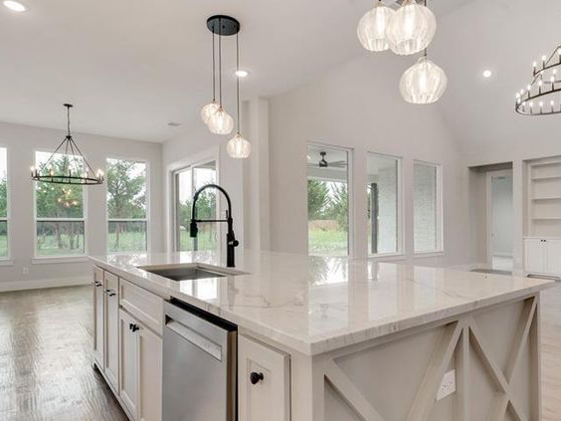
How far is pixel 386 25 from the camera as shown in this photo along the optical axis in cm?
166

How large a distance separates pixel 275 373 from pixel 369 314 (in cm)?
31

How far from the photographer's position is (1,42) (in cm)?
352

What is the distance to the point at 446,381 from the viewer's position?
123cm

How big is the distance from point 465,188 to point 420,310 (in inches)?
321

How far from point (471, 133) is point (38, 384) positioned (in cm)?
821

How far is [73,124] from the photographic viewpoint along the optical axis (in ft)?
21.8

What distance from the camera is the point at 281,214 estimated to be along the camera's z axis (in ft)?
17.3

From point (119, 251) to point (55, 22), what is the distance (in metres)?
5.21

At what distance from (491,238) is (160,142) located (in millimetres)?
7524

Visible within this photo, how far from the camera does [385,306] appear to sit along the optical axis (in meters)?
1.17

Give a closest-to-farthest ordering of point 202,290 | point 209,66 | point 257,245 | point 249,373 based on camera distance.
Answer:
point 249,373 → point 202,290 → point 209,66 → point 257,245

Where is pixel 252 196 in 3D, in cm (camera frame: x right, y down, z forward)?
(-36, -18, 510)

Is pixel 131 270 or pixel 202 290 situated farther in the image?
pixel 131 270

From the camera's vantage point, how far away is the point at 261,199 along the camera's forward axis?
498 cm

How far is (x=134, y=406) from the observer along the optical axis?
6.69ft

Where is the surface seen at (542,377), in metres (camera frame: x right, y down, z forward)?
(1.91, 1.22, 2.66)

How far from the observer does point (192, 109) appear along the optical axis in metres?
5.58

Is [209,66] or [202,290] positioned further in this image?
[209,66]

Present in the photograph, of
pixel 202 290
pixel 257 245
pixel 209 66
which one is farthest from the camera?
pixel 257 245

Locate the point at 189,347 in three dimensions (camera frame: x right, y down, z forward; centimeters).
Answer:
(-32, 50, 139)

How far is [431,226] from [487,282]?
6591 mm
